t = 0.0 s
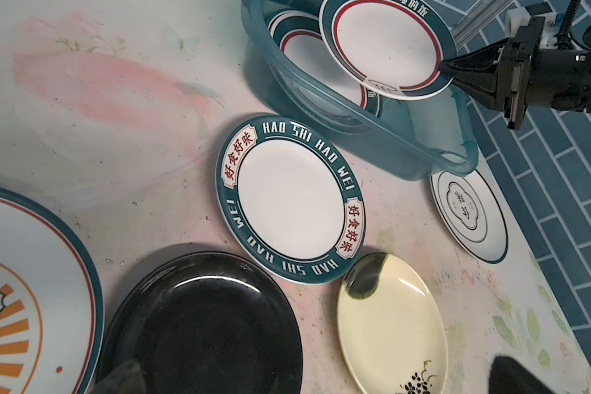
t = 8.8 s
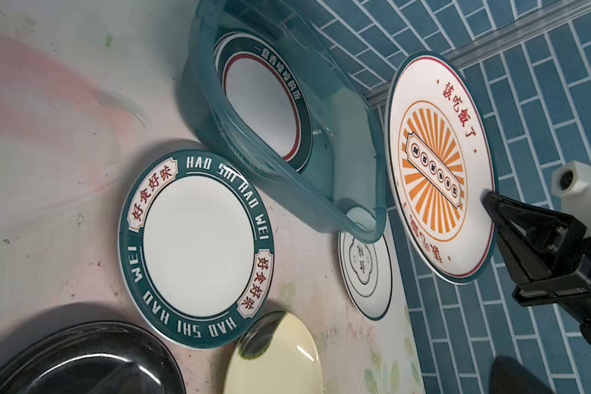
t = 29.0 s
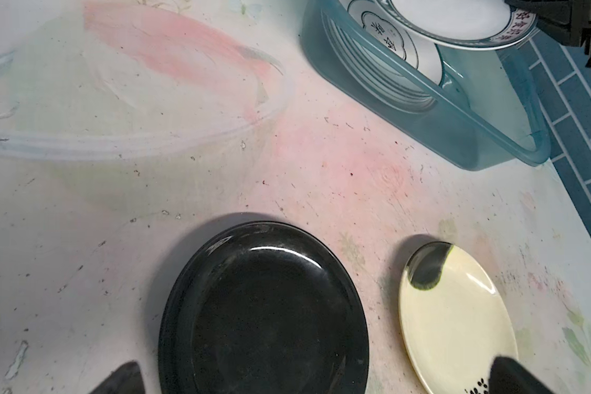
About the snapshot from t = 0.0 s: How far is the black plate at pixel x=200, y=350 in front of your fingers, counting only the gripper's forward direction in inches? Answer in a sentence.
The approach-axis offset between the TCP and the black plate at pixel x=200, y=350 is 4.9 inches.
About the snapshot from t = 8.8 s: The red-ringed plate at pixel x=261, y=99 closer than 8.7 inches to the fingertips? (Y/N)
N.
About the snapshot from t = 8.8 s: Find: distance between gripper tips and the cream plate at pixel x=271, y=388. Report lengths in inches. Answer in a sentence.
Measured at the fingertips, my distance to the cream plate at pixel x=271, y=388 is 13.4 inches.
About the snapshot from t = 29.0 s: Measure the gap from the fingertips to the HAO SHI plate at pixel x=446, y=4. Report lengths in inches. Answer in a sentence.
The HAO SHI plate at pixel x=446, y=4 sits 15.7 inches from the gripper's fingertips.
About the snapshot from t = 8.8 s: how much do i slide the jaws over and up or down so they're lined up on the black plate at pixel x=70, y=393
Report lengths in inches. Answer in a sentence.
To center the black plate at pixel x=70, y=393 on the tool axis, the gripper moves 6.3 inches to the left and 5.5 inches down.
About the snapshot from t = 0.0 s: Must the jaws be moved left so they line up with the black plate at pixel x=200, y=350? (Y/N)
Y.
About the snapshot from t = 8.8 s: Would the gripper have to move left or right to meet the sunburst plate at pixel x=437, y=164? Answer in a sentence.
In the photo, the sunburst plate at pixel x=437, y=164 is found to the right of the gripper.
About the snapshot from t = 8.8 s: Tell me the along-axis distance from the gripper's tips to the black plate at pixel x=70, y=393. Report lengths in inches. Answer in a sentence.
The remaining forward travel before the fingers are even with the black plate at pixel x=70, y=393 is 3.5 inches.
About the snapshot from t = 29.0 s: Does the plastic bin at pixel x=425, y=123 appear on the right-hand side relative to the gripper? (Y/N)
Y.
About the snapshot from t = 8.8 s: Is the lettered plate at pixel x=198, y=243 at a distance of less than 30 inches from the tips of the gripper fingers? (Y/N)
Y.
